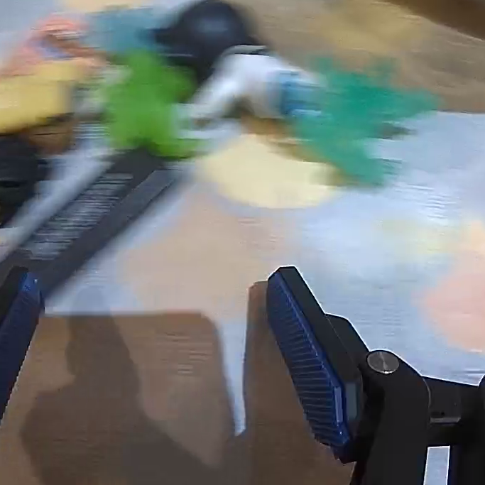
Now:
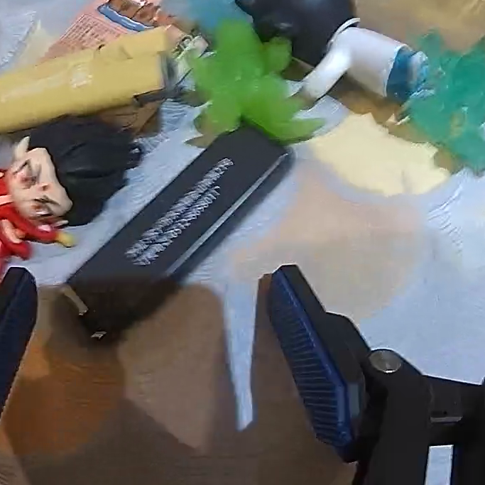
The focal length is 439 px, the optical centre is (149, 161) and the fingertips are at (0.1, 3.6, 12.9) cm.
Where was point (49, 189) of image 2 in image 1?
out of view
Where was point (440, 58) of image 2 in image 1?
[332, 80]
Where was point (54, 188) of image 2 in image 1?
out of view
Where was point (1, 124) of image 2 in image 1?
out of view
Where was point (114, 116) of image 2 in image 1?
[35, 135]
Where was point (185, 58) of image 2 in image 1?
[99, 85]
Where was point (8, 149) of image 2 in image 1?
out of view
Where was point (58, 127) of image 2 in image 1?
out of view
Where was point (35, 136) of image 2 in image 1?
out of view
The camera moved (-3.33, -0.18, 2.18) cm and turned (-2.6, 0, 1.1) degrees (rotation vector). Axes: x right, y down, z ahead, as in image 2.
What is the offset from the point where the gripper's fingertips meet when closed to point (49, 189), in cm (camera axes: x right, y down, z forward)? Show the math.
Match in image 1: out of view, so can't triangulate
Depth: about 12.8 cm
Right of the camera = (x - centre x) * depth / focal length = (49 - 149) * 12.8 / 439 = -2.9 cm
Down from the camera = (y - centre y) * depth / focal length = (189 - 161) * 12.8 / 439 = 0.8 cm
Offset = (right, down, depth) - fingertips = (-2.9, 0.8, 12.8) - (0.1, 3.6, 12.9) = (-3.0, -2.8, -0.1) cm
Between the fingers? no
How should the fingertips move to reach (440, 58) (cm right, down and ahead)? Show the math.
Match in image 1: (332, 80)
Lens distortion: too large to triangulate
Depth: about 12.3 cm
Right of the camera: about 9.9 cm
Down from the camera: about -3.5 cm
Offset = (right, down, depth) - fingertips = (9.9, -3.5, 12.3) - (0.1, 3.6, 12.9) = (9.8, -7.1, -0.6) cm
Between the fingers? no
